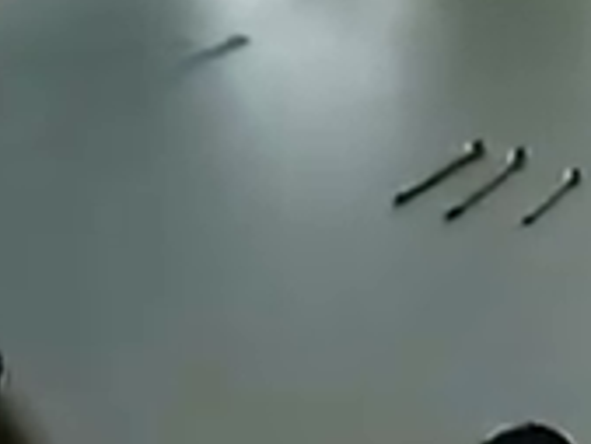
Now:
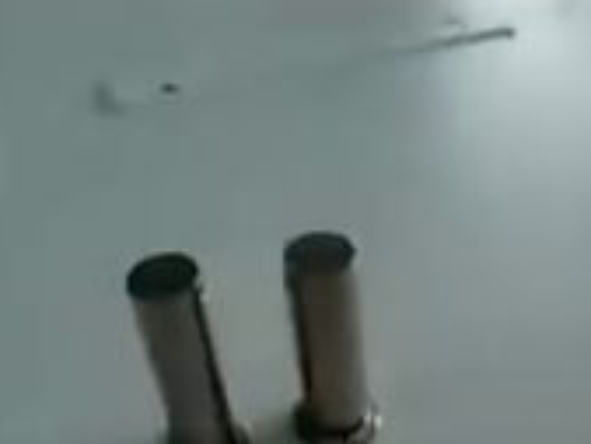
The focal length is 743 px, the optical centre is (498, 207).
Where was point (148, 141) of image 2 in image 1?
out of view
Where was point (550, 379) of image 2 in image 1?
out of view
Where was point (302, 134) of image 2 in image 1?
[21, 216]
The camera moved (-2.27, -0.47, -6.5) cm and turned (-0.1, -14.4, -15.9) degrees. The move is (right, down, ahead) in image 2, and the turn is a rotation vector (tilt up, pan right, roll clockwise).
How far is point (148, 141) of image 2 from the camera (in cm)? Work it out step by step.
Same point in image 1: out of view, so can't triangulate
Depth ≈ 36.0 cm
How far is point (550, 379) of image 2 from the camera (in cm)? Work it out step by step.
Same point in image 1: out of view, so can't triangulate
Depth ≈ 24.5 cm
